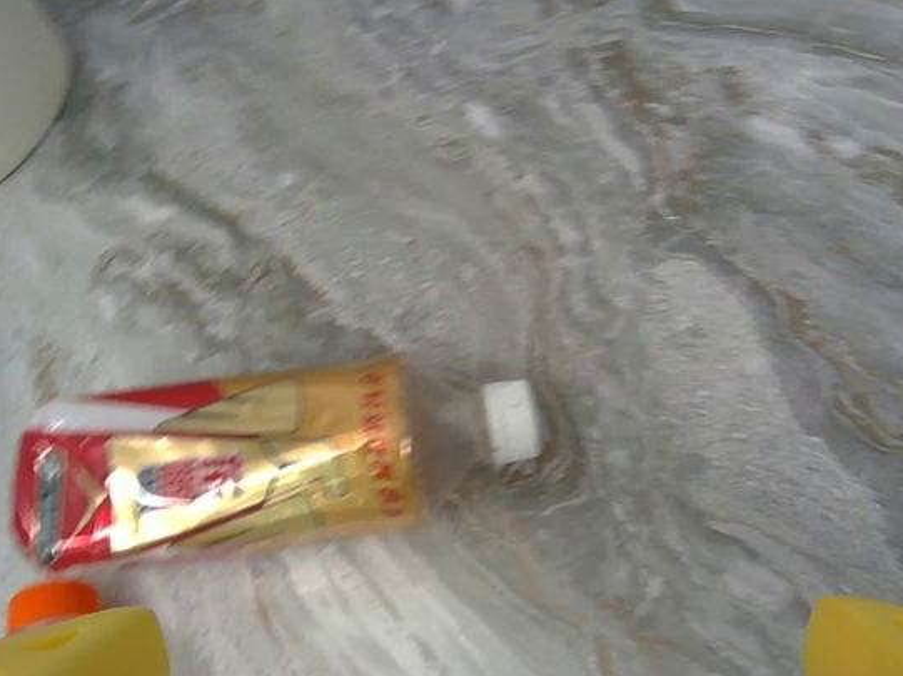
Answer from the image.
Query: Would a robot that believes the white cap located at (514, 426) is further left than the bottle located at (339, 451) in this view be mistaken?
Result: yes
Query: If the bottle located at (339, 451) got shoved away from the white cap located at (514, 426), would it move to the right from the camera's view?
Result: no
